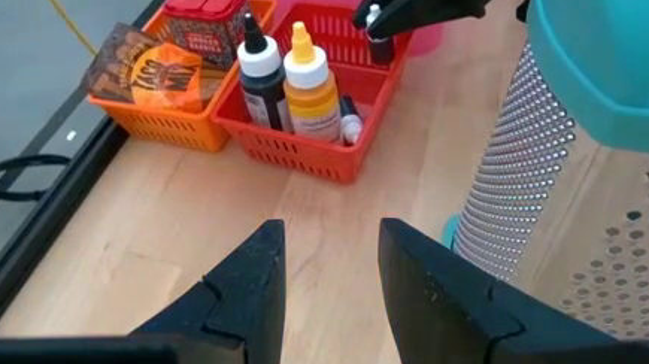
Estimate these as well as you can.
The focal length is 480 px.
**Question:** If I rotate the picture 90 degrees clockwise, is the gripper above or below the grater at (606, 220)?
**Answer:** above

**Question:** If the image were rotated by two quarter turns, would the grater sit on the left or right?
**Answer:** left

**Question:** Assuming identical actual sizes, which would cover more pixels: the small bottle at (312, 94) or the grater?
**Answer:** the grater

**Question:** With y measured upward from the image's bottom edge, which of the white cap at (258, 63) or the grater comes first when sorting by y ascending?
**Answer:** the grater

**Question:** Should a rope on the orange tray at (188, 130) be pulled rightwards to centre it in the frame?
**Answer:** yes

